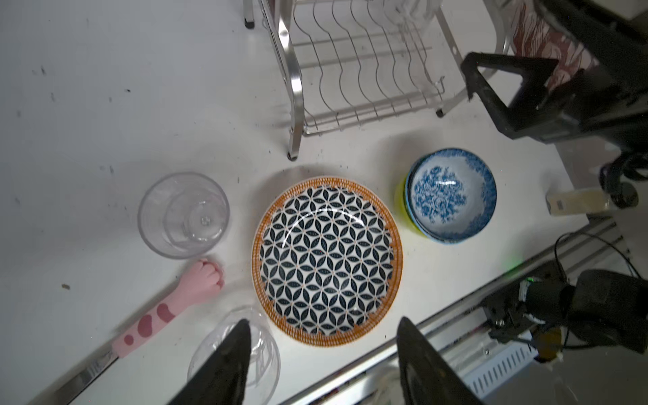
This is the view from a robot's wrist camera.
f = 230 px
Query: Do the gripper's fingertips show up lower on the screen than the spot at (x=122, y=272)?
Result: Yes
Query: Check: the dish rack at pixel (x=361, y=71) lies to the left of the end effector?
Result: No
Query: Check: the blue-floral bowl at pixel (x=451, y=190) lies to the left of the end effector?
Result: No
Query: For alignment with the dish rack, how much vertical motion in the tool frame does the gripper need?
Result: Up 9 centimeters
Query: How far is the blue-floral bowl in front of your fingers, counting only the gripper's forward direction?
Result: 25 centimeters
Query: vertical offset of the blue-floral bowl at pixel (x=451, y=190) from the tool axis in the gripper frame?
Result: Down 6 centimeters
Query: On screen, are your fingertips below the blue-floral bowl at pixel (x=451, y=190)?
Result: Yes
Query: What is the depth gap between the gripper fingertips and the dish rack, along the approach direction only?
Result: 41 centimeters
